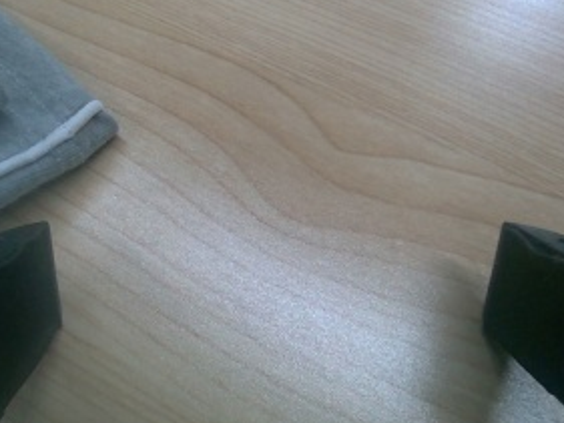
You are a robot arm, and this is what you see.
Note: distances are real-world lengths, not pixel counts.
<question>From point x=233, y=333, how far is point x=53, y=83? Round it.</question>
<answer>~8 cm</answer>
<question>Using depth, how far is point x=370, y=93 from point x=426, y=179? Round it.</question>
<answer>~3 cm</answer>
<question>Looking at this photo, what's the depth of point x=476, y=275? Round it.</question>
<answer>~11 cm</answer>
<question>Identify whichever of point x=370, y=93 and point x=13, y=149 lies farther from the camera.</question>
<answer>point x=370, y=93</answer>
